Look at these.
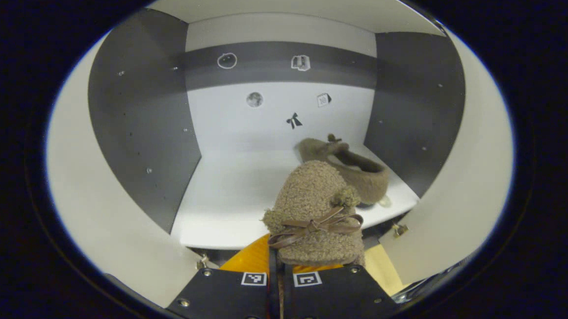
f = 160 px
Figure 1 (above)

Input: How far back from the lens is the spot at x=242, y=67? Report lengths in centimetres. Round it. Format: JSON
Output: {"result_cm": 28}
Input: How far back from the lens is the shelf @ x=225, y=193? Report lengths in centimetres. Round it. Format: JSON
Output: {"result_cm": 30}
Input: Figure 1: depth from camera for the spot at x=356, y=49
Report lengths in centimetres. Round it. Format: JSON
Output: {"result_cm": 29}
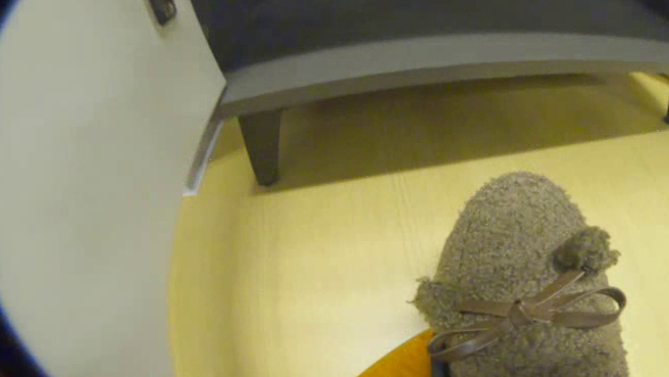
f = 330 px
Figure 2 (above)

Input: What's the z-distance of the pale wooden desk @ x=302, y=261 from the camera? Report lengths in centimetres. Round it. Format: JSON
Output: {"result_cm": 22}
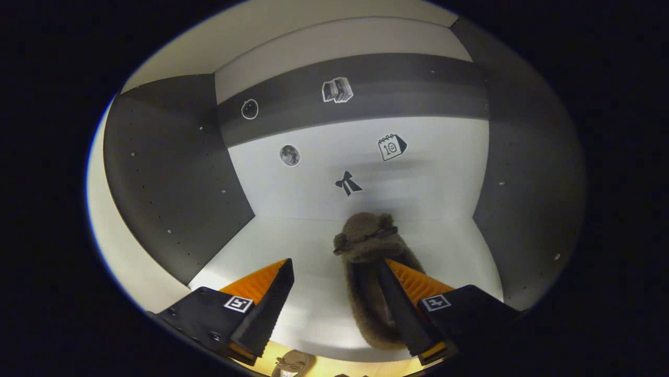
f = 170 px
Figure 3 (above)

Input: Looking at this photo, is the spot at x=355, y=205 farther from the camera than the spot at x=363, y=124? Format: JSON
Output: {"result": true}
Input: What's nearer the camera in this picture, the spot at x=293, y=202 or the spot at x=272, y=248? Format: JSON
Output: {"result": "spot at x=272, y=248"}
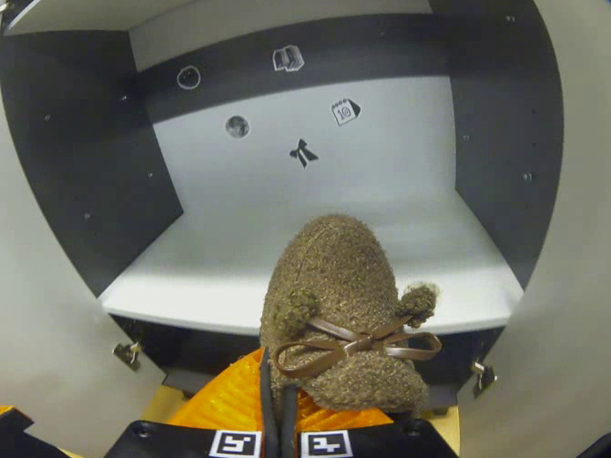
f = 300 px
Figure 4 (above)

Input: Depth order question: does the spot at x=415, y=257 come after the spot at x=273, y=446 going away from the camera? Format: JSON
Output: {"result": true}
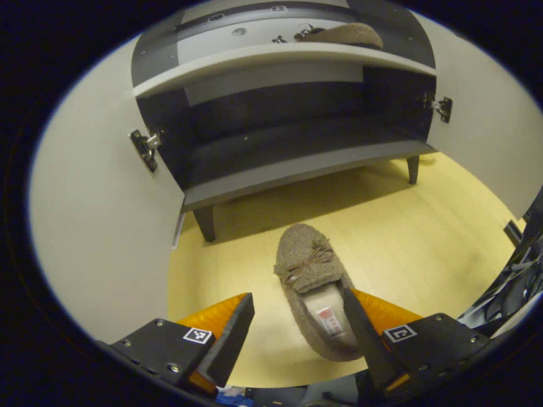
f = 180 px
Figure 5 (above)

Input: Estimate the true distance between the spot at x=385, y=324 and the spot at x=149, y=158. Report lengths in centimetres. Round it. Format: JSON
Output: {"result_cm": 27}
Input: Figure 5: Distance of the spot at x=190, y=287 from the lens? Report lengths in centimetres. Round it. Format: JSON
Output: {"result_cm": 25}
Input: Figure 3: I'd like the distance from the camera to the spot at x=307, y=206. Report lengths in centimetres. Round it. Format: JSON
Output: {"result_cm": 33}
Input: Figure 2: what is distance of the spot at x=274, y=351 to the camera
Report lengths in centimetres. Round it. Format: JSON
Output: {"result_cm": 19}
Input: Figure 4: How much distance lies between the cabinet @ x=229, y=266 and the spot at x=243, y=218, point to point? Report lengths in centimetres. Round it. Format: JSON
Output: {"result_cm": 15}
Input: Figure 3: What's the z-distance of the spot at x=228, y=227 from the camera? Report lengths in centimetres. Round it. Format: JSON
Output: {"result_cm": 31}
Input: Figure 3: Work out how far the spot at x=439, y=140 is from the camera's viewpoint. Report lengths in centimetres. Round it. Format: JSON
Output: {"result_cm": 20}
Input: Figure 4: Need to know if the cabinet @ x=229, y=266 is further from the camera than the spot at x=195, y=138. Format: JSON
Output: {"result": false}
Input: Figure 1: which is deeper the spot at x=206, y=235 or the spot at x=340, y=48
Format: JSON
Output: {"result": "spot at x=340, y=48"}
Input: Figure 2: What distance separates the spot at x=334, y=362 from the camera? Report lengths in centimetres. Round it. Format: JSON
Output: {"result_cm": 17}
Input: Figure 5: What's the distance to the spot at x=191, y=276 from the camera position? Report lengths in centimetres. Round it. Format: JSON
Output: {"result_cm": 26}
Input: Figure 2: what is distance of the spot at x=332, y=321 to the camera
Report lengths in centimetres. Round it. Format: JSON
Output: {"result_cm": 19}
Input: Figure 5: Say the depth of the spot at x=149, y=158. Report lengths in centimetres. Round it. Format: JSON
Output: {"result_cm": 17}
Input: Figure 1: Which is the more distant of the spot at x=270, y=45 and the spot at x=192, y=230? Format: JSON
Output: {"result": "spot at x=270, y=45"}
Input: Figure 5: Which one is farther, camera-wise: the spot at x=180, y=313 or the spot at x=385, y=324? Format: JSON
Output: {"result": "spot at x=180, y=313"}
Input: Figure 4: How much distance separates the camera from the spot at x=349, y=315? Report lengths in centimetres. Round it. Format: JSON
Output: {"result_cm": 12}
